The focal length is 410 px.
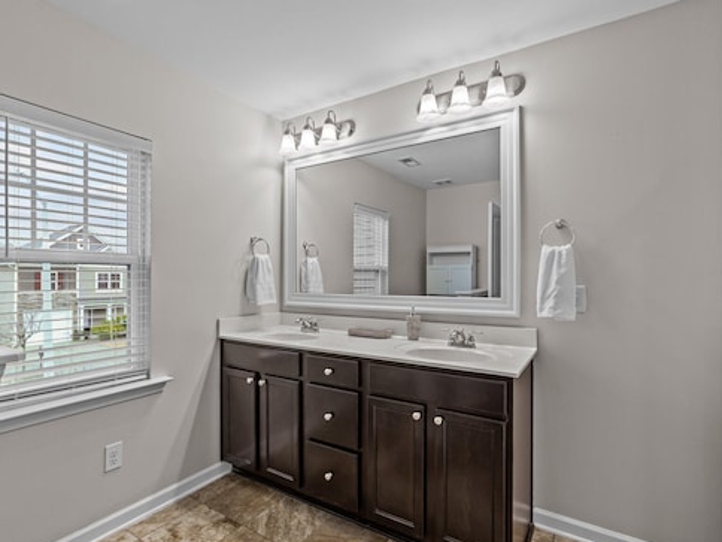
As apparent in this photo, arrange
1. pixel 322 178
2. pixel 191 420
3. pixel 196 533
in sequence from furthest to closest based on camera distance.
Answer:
1. pixel 322 178
2. pixel 191 420
3. pixel 196 533

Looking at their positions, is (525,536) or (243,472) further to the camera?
(243,472)

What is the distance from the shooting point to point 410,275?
7.78 ft

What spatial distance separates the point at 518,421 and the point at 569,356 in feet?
1.54

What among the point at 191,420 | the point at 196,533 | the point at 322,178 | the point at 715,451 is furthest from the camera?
the point at 322,178

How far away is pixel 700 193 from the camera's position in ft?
5.31

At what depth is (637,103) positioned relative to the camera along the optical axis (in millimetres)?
1752

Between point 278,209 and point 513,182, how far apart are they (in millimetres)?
1601

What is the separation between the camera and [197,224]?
2.35 meters

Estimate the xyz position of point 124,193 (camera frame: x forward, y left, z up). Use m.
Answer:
(2.06, 1.17, 0.38)

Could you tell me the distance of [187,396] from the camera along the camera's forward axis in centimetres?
230

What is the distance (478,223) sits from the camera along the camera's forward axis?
2161 millimetres

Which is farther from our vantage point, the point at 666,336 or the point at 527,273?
the point at 527,273

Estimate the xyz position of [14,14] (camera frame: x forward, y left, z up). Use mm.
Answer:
(1663, 1362, 1006)

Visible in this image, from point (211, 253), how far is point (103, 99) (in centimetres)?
90

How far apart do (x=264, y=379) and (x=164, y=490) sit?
771mm

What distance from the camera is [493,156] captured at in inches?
83.2

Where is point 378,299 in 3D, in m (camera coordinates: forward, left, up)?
(2.49, -0.11, -0.18)

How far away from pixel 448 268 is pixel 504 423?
938 millimetres

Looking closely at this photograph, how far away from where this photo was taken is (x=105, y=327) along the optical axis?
78.2 inches

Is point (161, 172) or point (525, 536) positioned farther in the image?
point (161, 172)

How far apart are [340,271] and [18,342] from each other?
1634 millimetres

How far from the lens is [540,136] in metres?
1.98
